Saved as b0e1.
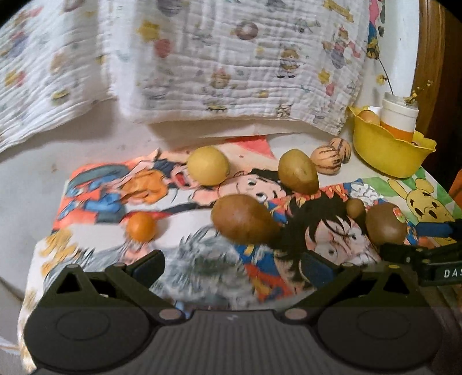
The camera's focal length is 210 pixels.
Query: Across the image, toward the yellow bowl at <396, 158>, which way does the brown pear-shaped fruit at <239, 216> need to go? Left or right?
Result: right
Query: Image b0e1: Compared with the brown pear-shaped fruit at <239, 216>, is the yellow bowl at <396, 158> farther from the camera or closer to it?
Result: farther
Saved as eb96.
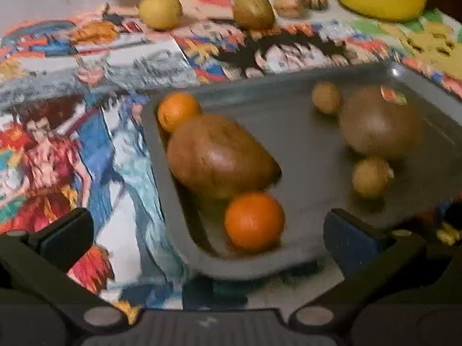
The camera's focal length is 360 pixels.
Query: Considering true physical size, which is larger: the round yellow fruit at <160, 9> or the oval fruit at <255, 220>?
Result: the round yellow fruit
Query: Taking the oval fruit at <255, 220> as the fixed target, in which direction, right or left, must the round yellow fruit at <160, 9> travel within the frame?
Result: right
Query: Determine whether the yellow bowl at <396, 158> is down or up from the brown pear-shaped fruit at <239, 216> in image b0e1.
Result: up
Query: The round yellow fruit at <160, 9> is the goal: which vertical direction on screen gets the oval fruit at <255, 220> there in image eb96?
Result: up
